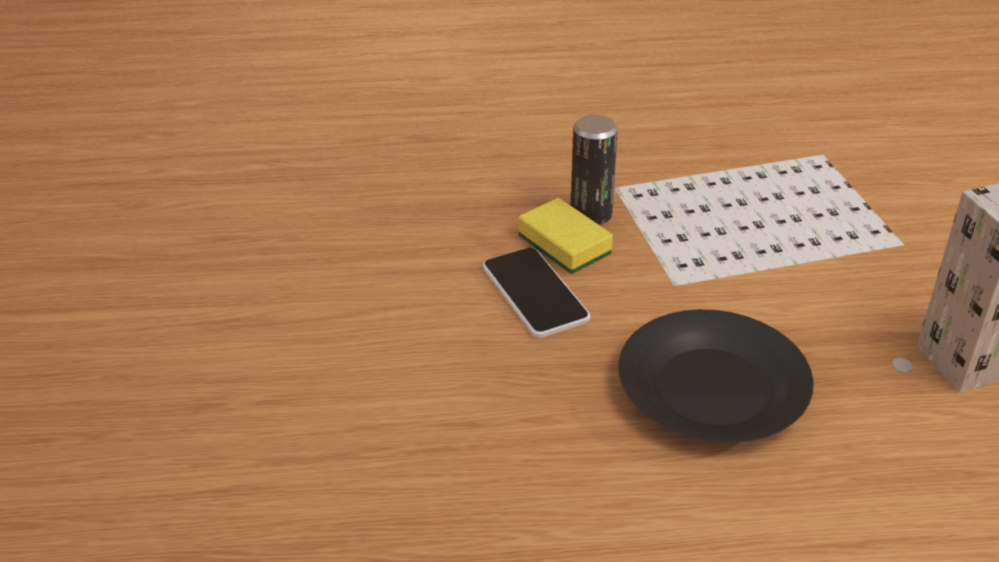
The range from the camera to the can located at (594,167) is 1.36 m.
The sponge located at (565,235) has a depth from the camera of 1.35 m.
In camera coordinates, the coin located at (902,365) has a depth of 1.21 m.
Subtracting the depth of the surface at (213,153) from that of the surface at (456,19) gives 0.31 m.
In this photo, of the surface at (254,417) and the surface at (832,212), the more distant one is the surface at (832,212).
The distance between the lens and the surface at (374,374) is 1.21 m.
